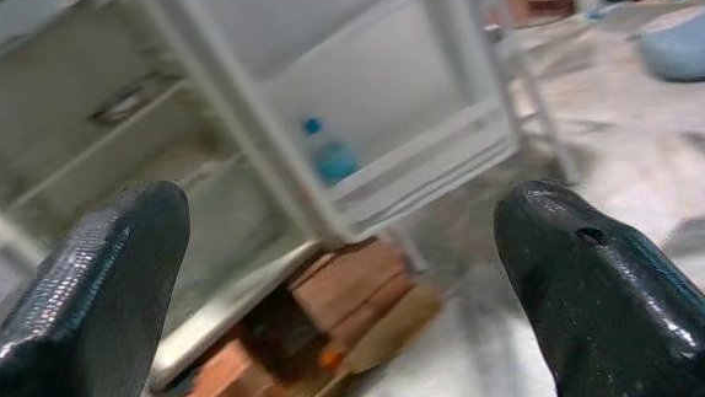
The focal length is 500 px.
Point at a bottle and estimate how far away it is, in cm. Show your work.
Location: (334, 159)
Edges: (309, 120), (344, 177)
Size in pixels = √((344 − 309)² + (177 − 120)²) = 67 px
Physical size ≈ 11.7 cm
Depth = focal length × physical size / size in pixels = 500 × 11.7 / 67 = 87.3 cm
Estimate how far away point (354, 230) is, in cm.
89.6
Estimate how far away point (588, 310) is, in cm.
7.2
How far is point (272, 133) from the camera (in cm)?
79.3
